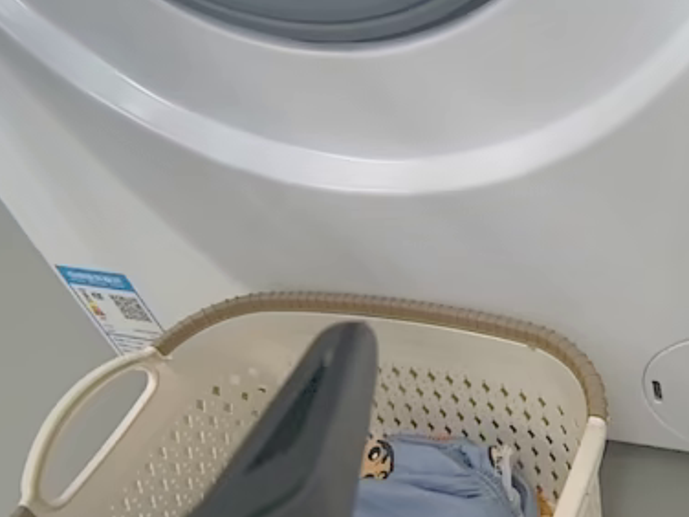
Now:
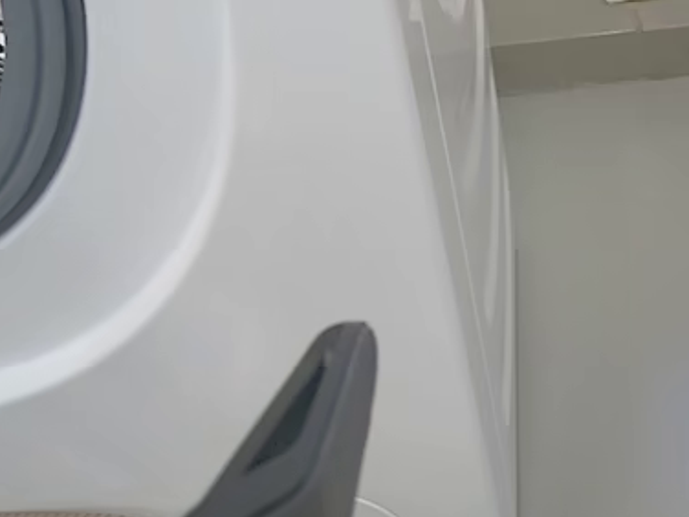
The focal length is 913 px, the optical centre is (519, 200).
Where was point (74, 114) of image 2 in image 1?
out of view
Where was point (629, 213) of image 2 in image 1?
out of view
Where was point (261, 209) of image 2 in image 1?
out of view
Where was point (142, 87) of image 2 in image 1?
out of view
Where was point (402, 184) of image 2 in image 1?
out of view
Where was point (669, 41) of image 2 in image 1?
out of view
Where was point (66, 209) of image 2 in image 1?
out of view
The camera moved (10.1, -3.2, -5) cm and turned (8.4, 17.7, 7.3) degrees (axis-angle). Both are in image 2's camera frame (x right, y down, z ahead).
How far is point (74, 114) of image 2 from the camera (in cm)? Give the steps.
Match in image 1: out of view, so can't triangulate
Estimated depth ≈ 38.6 cm
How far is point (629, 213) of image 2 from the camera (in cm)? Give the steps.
Match in image 1: out of view, so can't triangulate
Estimated depth ≈ 89.0 cm
